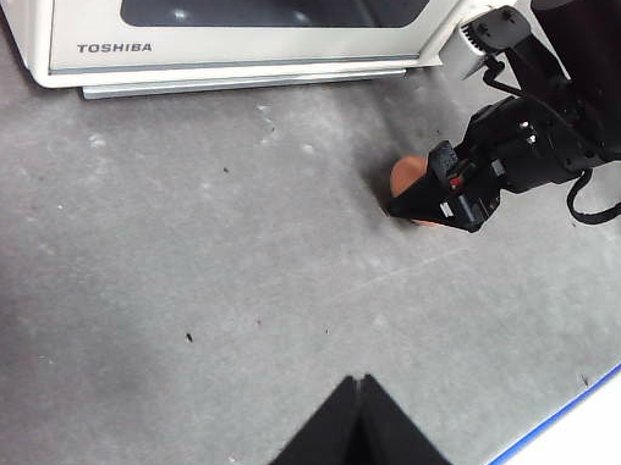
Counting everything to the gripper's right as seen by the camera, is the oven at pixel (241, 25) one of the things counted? no
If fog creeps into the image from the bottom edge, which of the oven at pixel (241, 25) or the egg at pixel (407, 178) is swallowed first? the egg
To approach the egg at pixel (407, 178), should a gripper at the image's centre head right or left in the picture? right
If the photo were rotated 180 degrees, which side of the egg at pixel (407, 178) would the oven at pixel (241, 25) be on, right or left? right
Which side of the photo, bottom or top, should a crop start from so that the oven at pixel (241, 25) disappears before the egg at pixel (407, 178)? top
